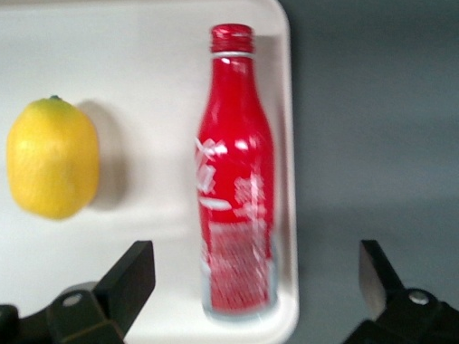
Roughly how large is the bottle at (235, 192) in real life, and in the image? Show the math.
Physical size ≈ 18.8 cm
Endpoints: (227, 23), (242, 319)
Size in pixels = √((242 − 227)² + (319 − 23)²) = 296 px
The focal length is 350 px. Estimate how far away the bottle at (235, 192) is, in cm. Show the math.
Depth = focal length × physical size / size in pixels = 350 × 18.8 / 296 = 22.2 cm
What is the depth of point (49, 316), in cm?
9.3
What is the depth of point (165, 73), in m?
0.259
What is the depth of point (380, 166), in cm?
26.4
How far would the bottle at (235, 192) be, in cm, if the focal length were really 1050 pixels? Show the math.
Depth = focal length × physical size / size in pixels = 1050 × 18.8 / 296 = 66.7 cm
